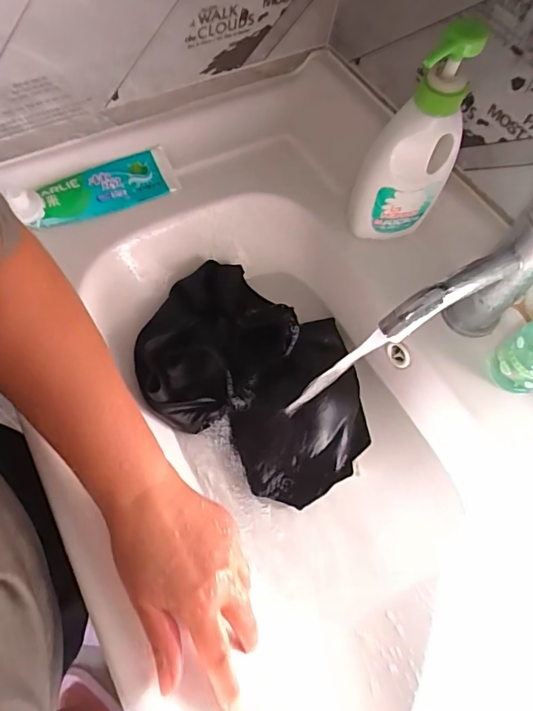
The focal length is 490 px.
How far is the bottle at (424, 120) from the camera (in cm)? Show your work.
Edges: (481, 20), (361, 238)
Real span ≈ 22.1 cm
Span in pixels = √((481 - 361)² + (238 - 20)²) = 249 px
Depth = focal length × real span / span in pixels = 490 × 22.1 / 249 = 43.5 cm
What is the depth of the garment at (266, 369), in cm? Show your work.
Edges: (164, 300), (358, 458)
Real span ≈ 25.2 cm
Span in pixels = √((358 - 164)² + (458 - 300)²) = 250 px
Depth = focal length × real span / span in pixels = 490 × 25.2 / 250 = 49.4 cm
